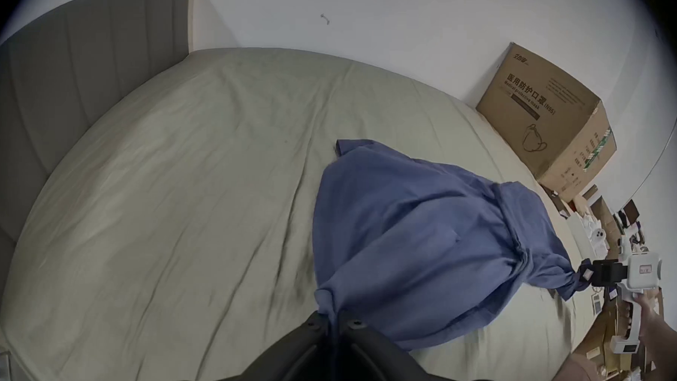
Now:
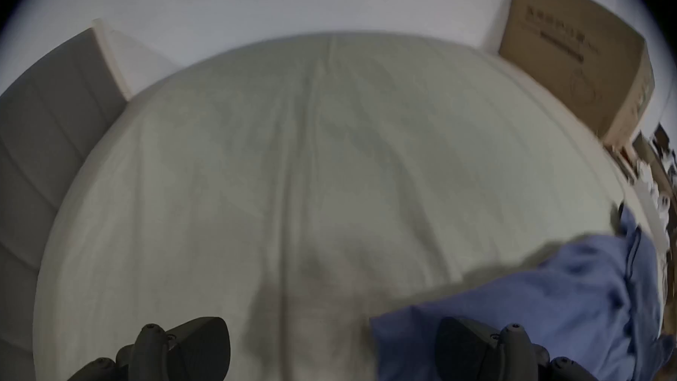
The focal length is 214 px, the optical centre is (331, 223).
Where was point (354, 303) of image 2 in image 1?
[336, 137]
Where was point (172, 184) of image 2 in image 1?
[263, 97]
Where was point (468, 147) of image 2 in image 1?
[397, 125]
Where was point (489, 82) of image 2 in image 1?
[438, 113]
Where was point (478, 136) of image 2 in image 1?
[406, 124]
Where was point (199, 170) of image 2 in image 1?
[278, 97]
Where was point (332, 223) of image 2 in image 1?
[332, 122]
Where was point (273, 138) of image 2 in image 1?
[313, 98]
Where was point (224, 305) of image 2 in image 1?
[290, 128]
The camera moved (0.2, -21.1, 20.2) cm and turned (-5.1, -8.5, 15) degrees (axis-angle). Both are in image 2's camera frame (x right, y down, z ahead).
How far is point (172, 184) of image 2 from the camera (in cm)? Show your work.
In image 1: (263, 97)
Lens distortion: too large to triangulate
Estimated depth ~ 16.4 cm
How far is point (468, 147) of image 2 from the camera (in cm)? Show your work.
In image 1: (397, 125)
Lens distortion: too large to triangulate
Estimated depth ~ 17.2 cm
